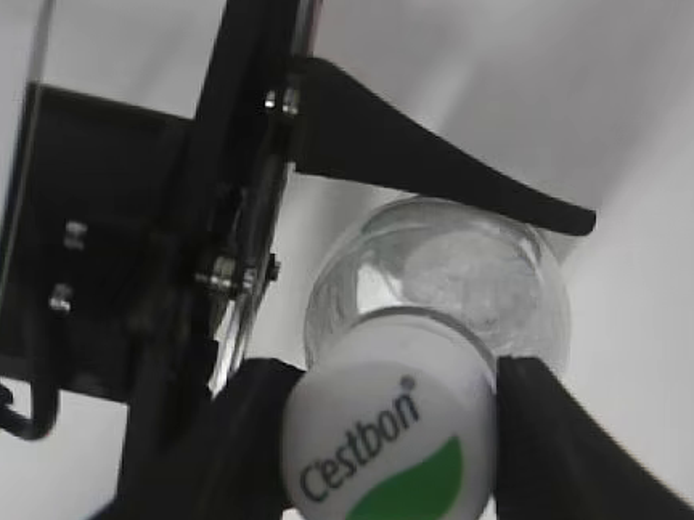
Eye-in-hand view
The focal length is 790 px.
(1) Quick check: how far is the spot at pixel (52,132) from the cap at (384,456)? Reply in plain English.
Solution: Measured in 3D, the distance from the spot at pixel (52,132) to the cap at (384,456) is 9.3cm.
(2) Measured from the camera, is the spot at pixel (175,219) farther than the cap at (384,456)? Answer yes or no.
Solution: yes
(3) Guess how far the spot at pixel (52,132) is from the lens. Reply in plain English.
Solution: From the lens, the spot at pixel (52,132) is about 15.5cm away.
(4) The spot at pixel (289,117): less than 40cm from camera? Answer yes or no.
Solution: yes
